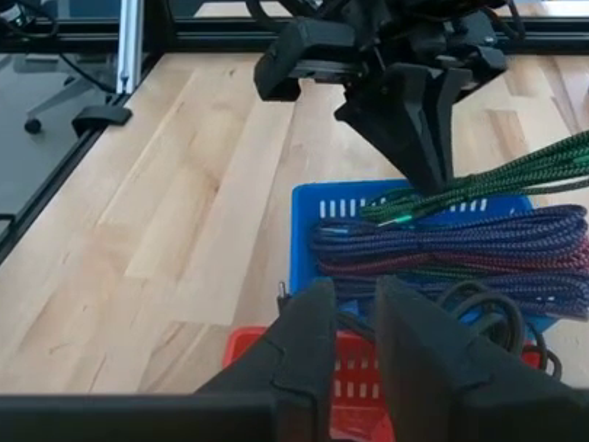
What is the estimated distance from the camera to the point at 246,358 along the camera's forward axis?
6.7cm

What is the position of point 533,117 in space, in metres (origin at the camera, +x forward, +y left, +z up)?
(0.466, -0.242, 0.105)

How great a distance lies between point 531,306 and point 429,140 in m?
0.108

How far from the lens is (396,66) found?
262mm

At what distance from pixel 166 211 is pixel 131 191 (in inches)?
1.87

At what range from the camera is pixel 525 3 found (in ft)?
2.155

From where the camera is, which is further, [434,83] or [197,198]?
[197,198]

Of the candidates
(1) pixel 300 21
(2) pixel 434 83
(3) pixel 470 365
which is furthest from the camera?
(2) pixel 434 83

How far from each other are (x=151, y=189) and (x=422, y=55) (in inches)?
10.25

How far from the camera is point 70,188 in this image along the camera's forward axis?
0.434 metres

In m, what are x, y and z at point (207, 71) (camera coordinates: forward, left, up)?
(0.583, 0.107, 0.184)

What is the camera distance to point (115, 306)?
0.333 meters

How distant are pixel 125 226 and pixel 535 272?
1.005 ft

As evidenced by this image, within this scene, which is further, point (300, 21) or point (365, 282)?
point (365, 282)

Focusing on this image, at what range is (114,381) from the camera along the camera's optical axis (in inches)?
11.43

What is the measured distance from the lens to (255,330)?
0.789 ft

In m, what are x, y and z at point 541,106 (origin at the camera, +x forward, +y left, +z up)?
(0.478, -0.257, 0.119)

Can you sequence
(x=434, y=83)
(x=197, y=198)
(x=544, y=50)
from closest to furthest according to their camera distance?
(x=434, y=83) → (x=197, y=198) → (x=544, y=50)

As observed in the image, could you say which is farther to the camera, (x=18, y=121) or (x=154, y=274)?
(x=18, y=121)

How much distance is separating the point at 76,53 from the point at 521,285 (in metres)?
0.653

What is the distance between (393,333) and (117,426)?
0.061 metres

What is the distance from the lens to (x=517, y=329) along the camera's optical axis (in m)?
0.179

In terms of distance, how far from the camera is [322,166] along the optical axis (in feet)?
1.415
